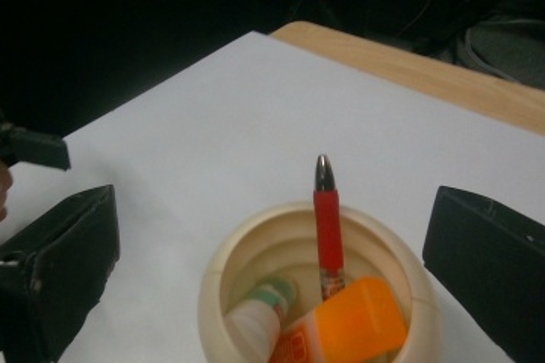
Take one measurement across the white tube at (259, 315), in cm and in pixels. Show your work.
Real size ≈ 2.2 cm
Edge pixels: (236, 306), (279, 324)
Apparent size = √((279 - 236)² + (324 - 306)²) = 47 px
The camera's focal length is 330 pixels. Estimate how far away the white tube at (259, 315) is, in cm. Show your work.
Distance = focal length × real size / apparent size = 330 × 2.2 / 47 = 15.4 cm
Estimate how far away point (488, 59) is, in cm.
134.4
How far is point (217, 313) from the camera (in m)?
0.137
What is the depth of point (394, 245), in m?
0.143
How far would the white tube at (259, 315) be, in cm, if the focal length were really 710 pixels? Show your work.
Distance = focal length × real size / apparent size = 710 × 2.2 / 47 = 33.2 cm
